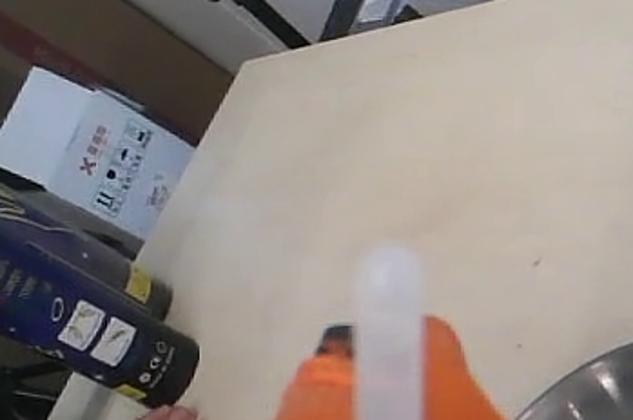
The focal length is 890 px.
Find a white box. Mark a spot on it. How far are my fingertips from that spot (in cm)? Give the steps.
Where the fingertips would meet: pixel (385, 399), depth ≈ 12.0 cm
White box: pixel (73, 140), depth ≈ 158.5 cm
Ahead = object depth - fingertip depth = 158.5 - 12.0 = 146.5 cm
Right of the fingertips ≈ -53.3 cm
Down from the fingertips ≈ -4.8 cm
Straight-line distance = sqrt(ahead^2 + right^2 + down^2) = sqrt(146.5^2 + (-53.3)^2 + (-4.8)^2) = 156.0 cm
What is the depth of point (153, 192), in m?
1.66
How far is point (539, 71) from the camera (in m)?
0.64
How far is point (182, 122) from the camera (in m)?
1.87
